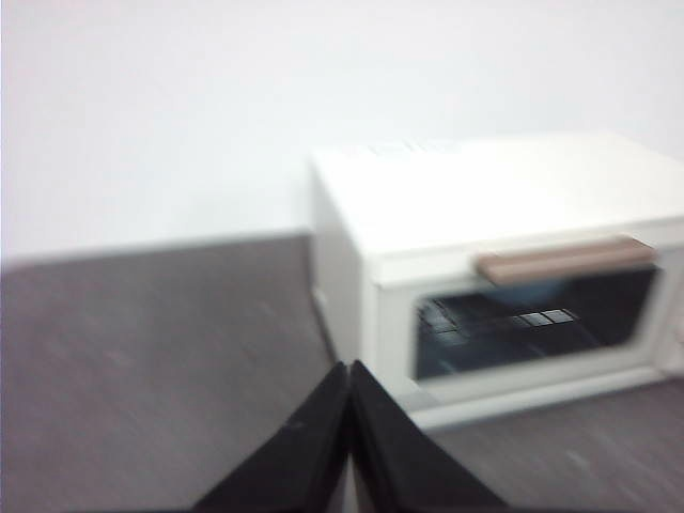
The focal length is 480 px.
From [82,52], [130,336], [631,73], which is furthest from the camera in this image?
[631,73]

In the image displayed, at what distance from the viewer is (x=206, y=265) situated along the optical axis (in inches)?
27.91

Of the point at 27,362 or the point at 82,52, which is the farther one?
the point at 82,52

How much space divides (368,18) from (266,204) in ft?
0.998

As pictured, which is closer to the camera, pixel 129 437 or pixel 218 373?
pixel 129 437

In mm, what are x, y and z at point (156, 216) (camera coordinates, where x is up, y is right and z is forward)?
(61, -289, 730)

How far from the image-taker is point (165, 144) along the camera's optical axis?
682 mm

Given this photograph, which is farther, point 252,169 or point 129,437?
point 252,169

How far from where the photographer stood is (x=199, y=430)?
451 mm

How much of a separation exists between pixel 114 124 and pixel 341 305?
44.2 cm

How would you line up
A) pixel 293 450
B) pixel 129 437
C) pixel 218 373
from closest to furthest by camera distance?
pixel 293 450 → pixel 129 437 → pixel 218 373

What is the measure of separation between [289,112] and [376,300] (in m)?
0.436

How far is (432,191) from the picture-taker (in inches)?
16.49

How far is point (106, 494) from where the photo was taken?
0.393 meters

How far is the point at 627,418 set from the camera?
47.1cm

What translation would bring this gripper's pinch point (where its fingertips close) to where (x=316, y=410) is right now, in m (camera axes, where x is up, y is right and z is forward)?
(0.000, -0.007, -0.031)

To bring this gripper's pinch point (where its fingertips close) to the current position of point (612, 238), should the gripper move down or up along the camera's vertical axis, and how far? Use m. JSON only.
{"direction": "up", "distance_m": 0.044}

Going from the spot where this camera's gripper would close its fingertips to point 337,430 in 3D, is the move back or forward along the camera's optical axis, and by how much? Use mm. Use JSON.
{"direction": "back", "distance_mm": 32}

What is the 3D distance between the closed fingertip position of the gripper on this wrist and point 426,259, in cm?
22.7

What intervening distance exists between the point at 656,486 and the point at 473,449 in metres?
0.149

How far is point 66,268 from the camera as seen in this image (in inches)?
27.39

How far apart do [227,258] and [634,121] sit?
0.722 m

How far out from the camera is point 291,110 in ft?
2.287

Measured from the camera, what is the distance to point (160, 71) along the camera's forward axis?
63.4 centimetres

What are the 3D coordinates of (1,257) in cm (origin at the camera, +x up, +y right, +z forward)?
(0.0, -50.3, 70.3)

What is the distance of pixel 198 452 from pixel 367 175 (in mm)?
290

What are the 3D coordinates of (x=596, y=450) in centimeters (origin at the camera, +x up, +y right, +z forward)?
(-17.4, 22.2, 43.9)
